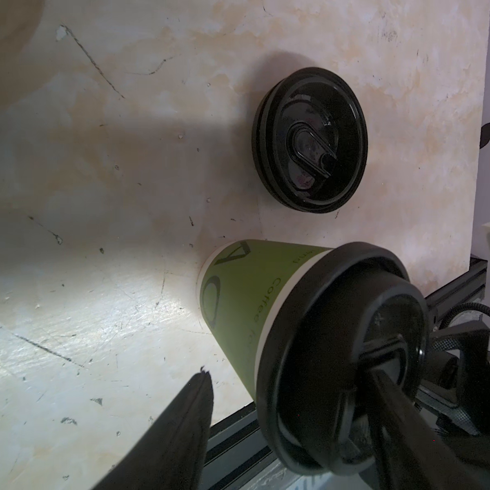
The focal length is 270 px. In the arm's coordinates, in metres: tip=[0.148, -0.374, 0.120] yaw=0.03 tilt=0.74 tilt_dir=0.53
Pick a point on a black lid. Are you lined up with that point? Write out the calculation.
Black lid: at (310, 126)
Going straight down, the gripper lands at: (285, 390)
Gap right in the picture ~ 0.095 m
Gap up in the picture ~ 0.109 m
Picture right, in the arm's axes = (cos(yaw), sin(yaw)) = (cos(0.03), sin(0.03)) = (1.000, 0.030)
Picture up, in the arm's axes = (-sin(yaw), cos(yaw)) = (-0.030, 1.000)
Move = gap right * picture right + gap up * picture up = 0.095 * (1.000, 0.030) + 0.109 * (-0.030, 1.000) = (0.092, 0.112) m
Target = tip + move = (0.148, -0.374) + (0.092, 0.112) = (0.240, -0.262) m
Distance to move = sqrt(0.092**2 + 0.112**2) = 0.145 m
Lined up (within 0.02 m)? 0.145 >= 0.02, so no
